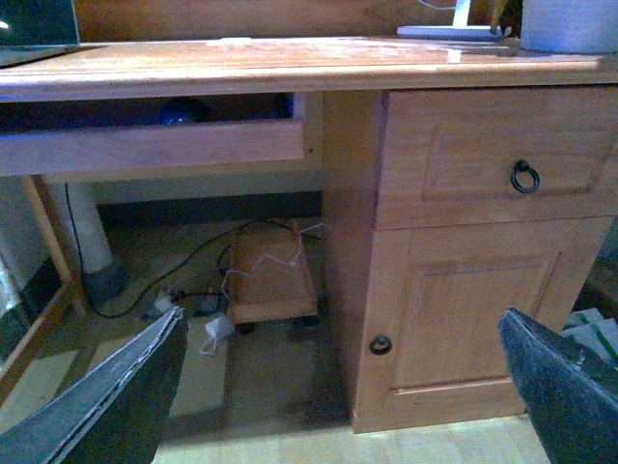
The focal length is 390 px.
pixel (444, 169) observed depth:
507 millimeters
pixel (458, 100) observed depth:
458 millimeters
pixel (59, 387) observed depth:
938 millimeters
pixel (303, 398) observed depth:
890 millimeters
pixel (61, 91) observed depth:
380 millimeters
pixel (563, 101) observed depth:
476 millimeters
